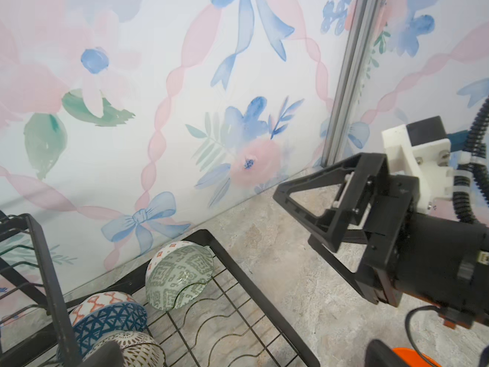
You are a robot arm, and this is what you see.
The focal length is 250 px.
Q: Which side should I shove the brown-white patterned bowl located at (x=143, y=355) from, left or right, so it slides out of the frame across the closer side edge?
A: right
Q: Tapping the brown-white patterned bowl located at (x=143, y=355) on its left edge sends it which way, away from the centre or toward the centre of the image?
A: toward the centre
